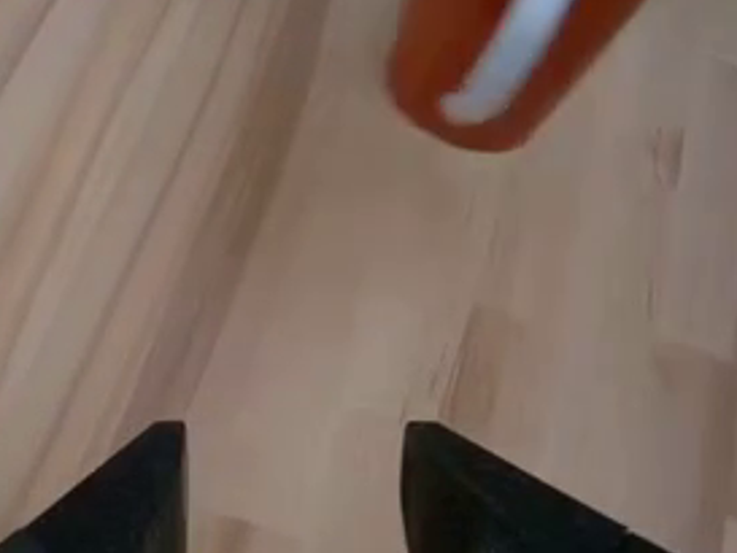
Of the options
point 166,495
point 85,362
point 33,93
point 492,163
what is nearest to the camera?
point 166,495

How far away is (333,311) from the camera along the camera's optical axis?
0.420 metres

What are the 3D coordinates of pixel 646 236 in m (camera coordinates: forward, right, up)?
(0.490, 0.143, 0.021)

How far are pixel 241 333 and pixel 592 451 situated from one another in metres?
0.174

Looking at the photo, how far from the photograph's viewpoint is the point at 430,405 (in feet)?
1.358

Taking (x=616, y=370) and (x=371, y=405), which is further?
(x=616, y=370)

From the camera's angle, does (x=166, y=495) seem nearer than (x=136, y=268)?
Yes

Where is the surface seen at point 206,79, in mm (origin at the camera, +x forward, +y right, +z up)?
(456, -86, 103)

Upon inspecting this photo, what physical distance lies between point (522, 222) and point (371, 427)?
0.142 meters

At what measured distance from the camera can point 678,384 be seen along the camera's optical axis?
1.498 feet

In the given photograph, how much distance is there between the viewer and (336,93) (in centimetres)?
47.5

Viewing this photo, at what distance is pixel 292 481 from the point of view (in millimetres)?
380

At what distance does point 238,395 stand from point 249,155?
0.127m

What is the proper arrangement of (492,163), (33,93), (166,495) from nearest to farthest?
(166,495), (33,93), (492,163)

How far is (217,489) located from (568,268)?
0.704 feet

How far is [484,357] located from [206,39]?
0.726 feet

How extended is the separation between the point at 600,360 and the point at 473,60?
169 mm

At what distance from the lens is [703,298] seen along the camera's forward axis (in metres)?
0.483

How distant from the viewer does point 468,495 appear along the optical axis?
8.6 cm

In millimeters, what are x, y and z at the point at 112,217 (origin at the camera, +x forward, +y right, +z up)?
(408, -123, 29)

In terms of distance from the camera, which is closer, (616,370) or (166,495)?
(166,495)

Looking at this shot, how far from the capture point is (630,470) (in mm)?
429

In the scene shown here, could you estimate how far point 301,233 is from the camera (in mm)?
433
